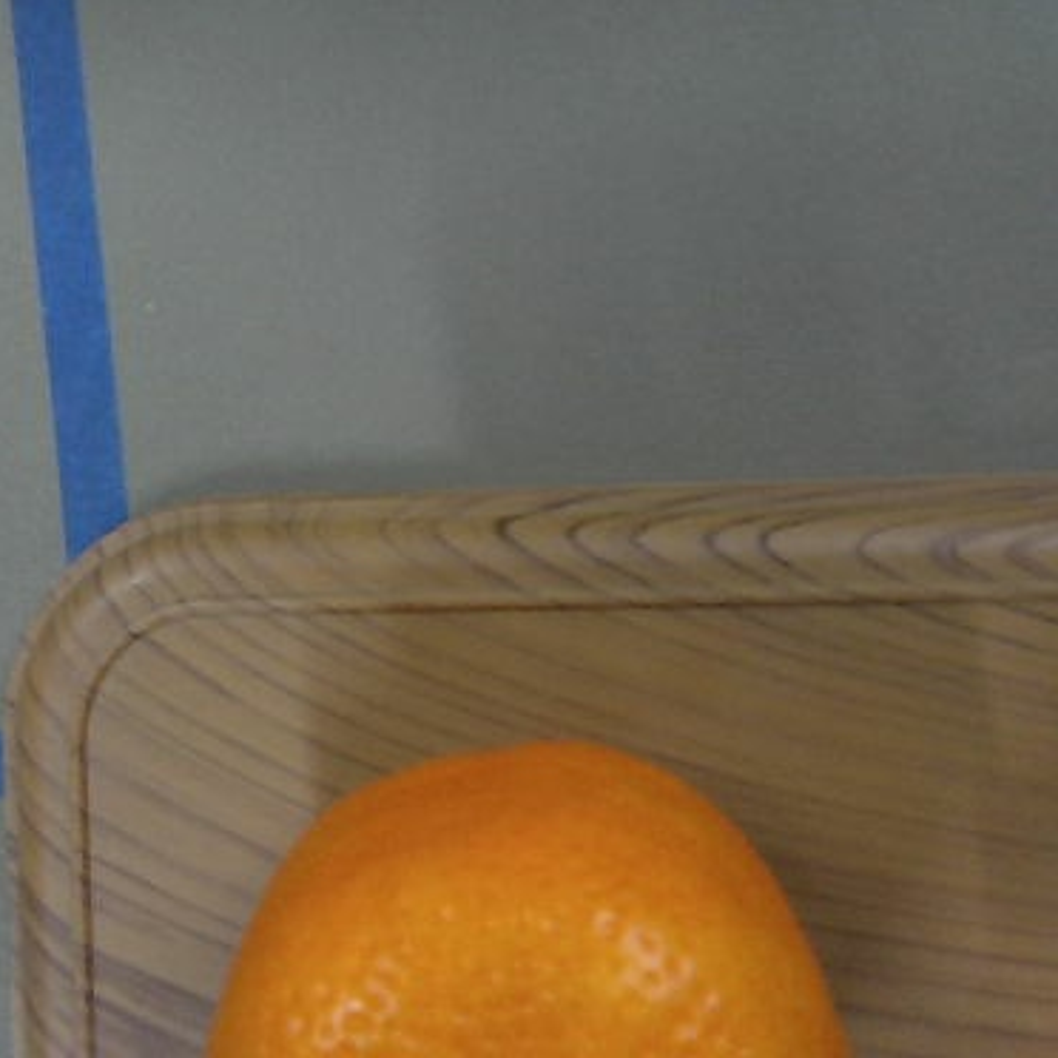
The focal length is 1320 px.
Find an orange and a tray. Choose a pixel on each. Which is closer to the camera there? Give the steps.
Orange: pixel (544, 900), depth ~ 13.3 cm
Tray: pixel (988, 703), depth ~ 17.3 cm
Comparison: 13.3 < 17.3
Answer: orange
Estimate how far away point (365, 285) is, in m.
0.192
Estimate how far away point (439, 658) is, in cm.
18.0
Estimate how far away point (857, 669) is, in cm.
17.5
